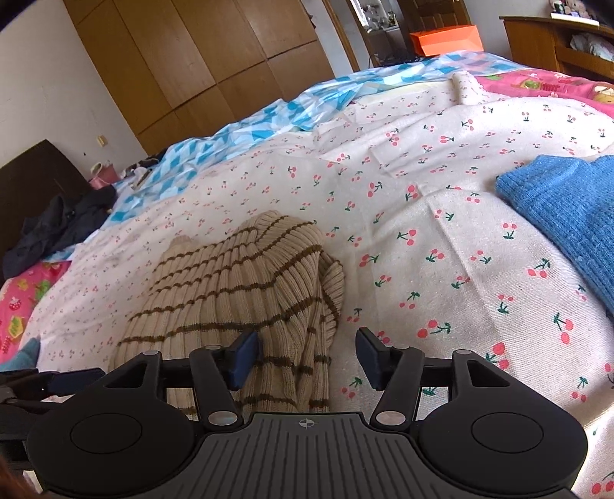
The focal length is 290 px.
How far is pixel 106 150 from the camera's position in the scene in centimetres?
158.9

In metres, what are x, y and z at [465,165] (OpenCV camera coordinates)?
(0.148, -0.094, 0.228)

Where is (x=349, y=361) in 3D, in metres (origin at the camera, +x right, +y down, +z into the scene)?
(0.025, 0.059, 0.167)

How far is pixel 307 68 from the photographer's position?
1.803 metres

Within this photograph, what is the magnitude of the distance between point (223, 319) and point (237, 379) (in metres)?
0.076

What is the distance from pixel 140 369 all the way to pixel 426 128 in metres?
0.371

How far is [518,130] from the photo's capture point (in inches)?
9.29

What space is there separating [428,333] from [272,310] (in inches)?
3.56

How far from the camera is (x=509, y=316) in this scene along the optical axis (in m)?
0.122

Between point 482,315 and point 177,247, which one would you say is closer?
point 482,315

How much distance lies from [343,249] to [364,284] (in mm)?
48

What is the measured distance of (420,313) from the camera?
0.160m

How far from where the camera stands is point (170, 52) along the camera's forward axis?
154.5 cm

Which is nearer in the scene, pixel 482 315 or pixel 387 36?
pixel 482 315

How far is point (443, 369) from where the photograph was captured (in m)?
0.079

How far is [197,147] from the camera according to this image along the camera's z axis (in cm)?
90.7

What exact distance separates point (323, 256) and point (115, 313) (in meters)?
0.308

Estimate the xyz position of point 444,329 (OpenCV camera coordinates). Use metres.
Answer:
(0.076, 0.035, 0.143)

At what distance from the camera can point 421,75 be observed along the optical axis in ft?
1.901

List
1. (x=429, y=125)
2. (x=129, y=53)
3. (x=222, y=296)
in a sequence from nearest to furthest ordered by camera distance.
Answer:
1. (x=222, y=296)
2. (x=429, y=125)
3. (x=129, y=53)

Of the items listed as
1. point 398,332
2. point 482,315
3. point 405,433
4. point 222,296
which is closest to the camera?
point 405,433

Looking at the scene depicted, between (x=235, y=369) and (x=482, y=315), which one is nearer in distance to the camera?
(x=235, y=369)

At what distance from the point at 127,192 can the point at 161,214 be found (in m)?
0.738
